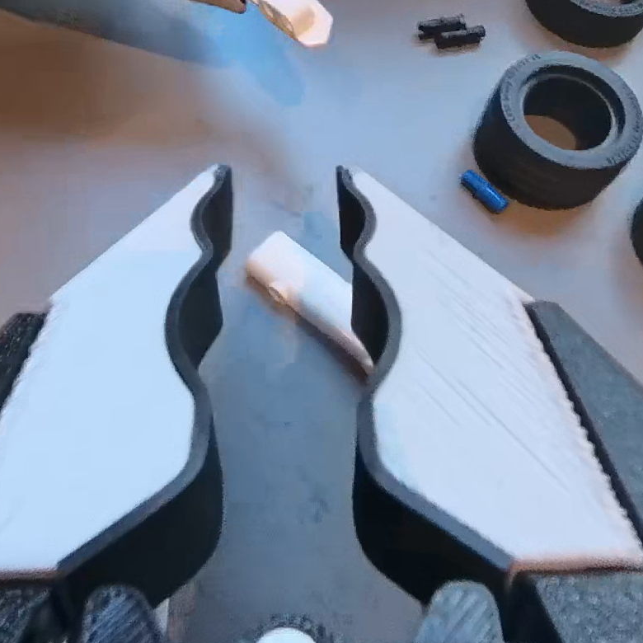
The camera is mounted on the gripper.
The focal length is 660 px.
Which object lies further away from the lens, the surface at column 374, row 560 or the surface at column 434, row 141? the surface at column 434, row 141
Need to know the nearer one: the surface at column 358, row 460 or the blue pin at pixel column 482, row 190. the surface at column 358, row 460
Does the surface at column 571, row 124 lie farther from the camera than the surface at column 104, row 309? yep
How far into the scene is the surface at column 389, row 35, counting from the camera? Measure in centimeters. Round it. 22 centimetres
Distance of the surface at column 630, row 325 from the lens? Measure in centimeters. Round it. 19 centimetres
